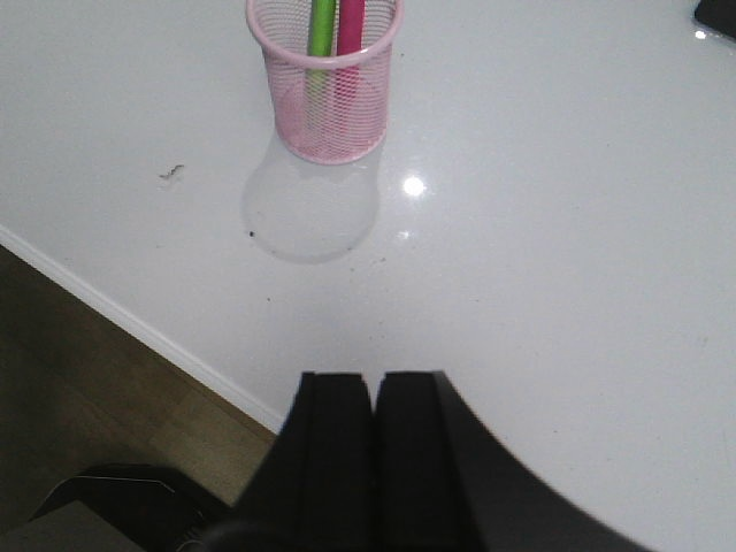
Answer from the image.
**How far apart, point to point, are the spot at pixel (x=500, y=252) and the spot at pixel (x=400, y=254) in inches?**
2.6 in

**How far back from the lens is the spot at pixel (x=445, y=48) in inches?**
17.4 in

**how far away is the spot at pixel (x=315, y=293) from the camera in this shot
Report lengths in inches.**
14.1 in

**Say the depth of the spot at pixel (x=400, y=254). Report lengths in inches.**
14.5 in

**Does the spot at pixel (x=500, y=252) fall at a range of less than 8 in from the camera? Answer yes or no.**
no

**What's the camera's distance to the spot at pixel (x=160, y=229) in inches?**
14.8 in

